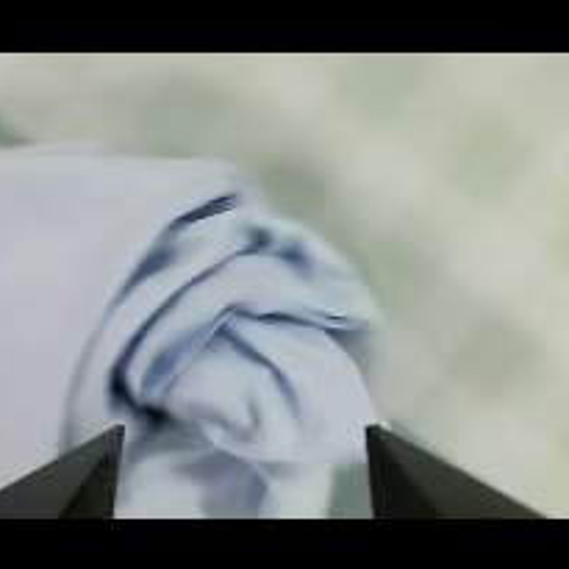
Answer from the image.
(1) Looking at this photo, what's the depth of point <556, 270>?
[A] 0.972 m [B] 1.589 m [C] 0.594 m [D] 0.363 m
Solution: [D] 0.363 m
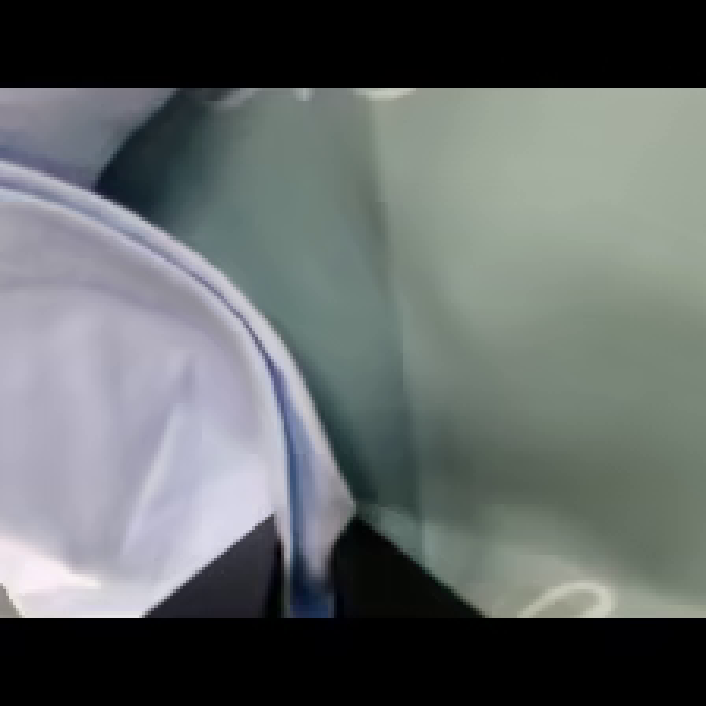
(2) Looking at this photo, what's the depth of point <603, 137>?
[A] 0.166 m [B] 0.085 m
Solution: [B] 0.085 m
